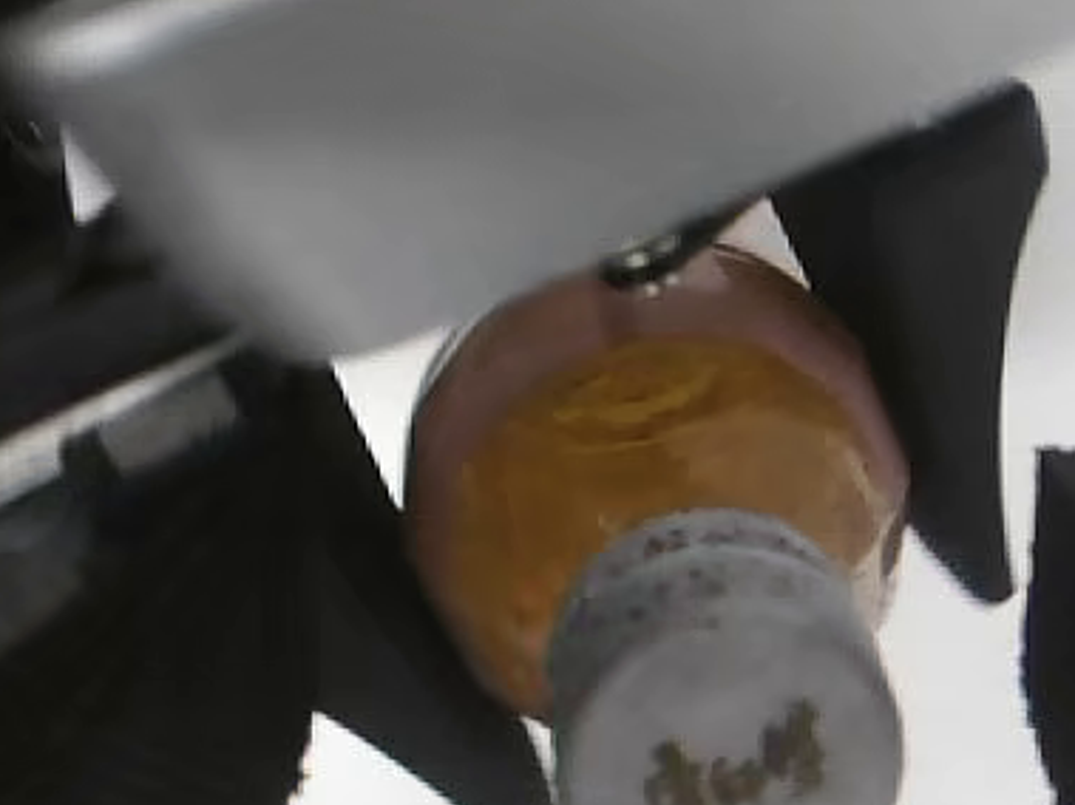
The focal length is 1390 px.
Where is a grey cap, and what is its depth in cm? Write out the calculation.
Position in the image: (724, 715)
Endpoints: (554, 724), (893, 705)
Apparent size = sqrt((893 - 554)^2 + (724 - 705)^2) = 340 px
Physical size ≈ 2.8 cm
Depth = focal length * physical size / apparent size = 1390 * 2.8 / 340 = 11.4 cm
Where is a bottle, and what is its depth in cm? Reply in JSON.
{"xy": [662, 480], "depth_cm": 14.0}
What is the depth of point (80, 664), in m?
0.086
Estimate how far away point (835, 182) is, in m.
0.155
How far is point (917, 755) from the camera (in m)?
0.357
